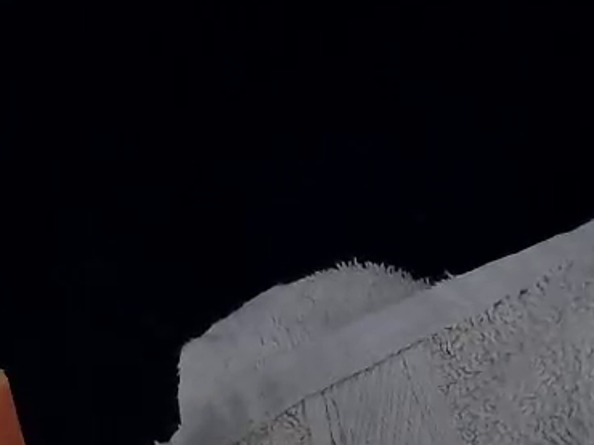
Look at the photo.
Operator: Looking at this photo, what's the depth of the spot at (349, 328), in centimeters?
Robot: Approx. 17.5 centimeters
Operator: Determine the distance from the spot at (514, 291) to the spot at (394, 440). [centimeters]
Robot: Approx. 3.7 centimeters
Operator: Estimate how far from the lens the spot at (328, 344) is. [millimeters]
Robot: Approx. 172 millimeters
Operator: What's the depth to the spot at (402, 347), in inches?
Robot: Approx. 6.6 inches
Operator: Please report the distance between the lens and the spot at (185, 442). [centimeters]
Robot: Approx. 15.7 centimeters
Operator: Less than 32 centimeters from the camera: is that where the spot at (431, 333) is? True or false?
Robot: True
